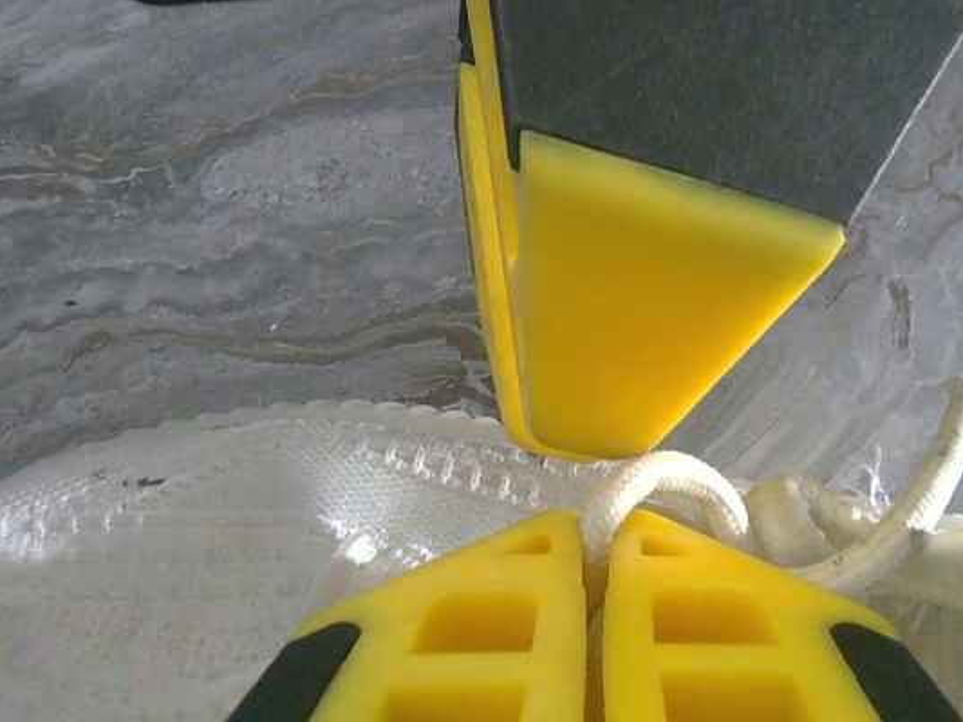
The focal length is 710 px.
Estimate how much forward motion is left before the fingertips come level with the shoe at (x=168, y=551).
3.1 centimeters
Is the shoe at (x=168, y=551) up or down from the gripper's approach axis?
down
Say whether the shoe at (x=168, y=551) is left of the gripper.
yes
